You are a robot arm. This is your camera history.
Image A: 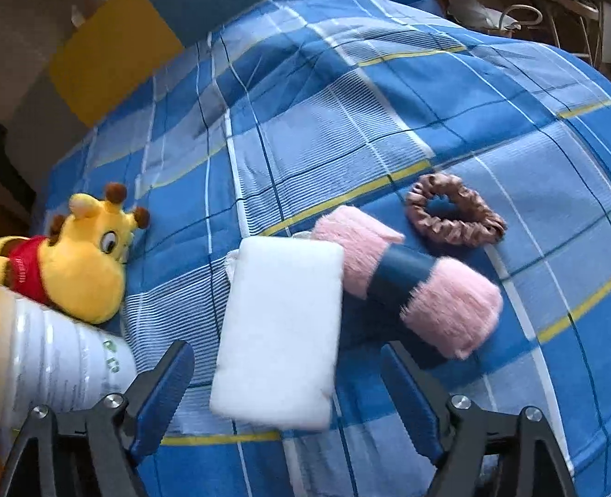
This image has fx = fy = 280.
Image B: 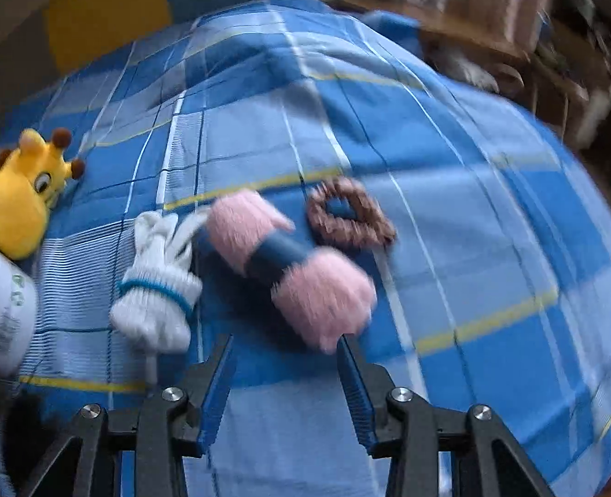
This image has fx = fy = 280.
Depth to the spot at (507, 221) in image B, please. The spot at (507, 221) in image B sits about 21.5 cm away.
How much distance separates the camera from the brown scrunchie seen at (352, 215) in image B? About 21.3 cm.
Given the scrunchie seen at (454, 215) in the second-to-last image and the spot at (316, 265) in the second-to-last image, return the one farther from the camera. The scrunchie seen at (454, 215) in the second-to-last image is further.
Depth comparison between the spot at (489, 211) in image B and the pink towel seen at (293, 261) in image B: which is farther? The spot at (489, 211) in image B is the more distant one.
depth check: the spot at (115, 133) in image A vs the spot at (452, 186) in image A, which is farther The spot at (115, 133) in image A.
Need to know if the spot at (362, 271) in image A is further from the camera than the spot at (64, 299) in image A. No
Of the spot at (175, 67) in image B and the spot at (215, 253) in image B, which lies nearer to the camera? The spot at (215, 253) in image B, it seems.
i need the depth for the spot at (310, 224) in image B The depth is 21.5 cm.
